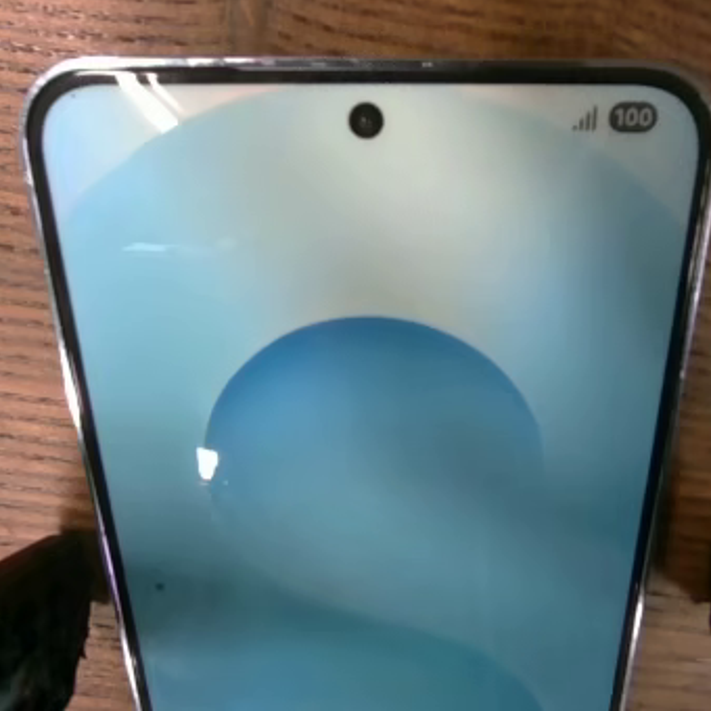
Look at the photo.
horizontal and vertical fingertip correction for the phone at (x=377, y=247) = left 3 millimetres, up 49 millimetres
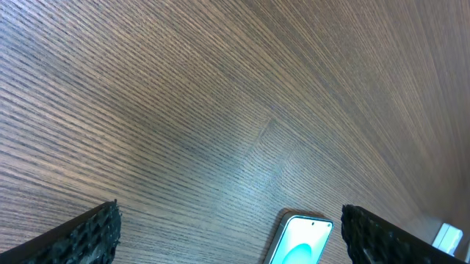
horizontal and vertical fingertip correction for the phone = right 64 millimetres, down 104 millimetres
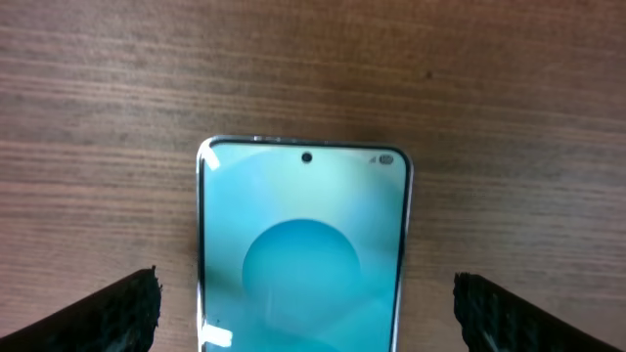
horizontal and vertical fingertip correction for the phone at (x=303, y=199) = left 3 millimetres, up 17 millimetres
